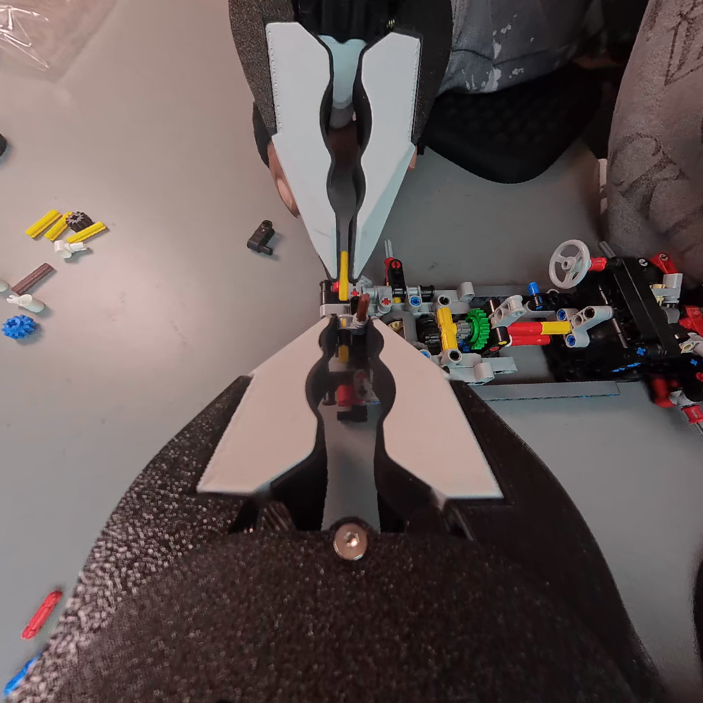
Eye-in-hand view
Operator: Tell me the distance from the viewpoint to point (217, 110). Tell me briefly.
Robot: That's 24.9 cm.
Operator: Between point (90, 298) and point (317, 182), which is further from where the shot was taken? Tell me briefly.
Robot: Looks like point (90, 298).
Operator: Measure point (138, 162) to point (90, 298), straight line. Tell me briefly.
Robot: Around 11.8 cm.
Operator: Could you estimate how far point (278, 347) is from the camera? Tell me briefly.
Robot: About 17.6 cm from the camera.
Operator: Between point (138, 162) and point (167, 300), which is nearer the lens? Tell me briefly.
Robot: Point (167, 300) sits closer.
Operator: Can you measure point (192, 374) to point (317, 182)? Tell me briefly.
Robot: Close to 12.0 cm.
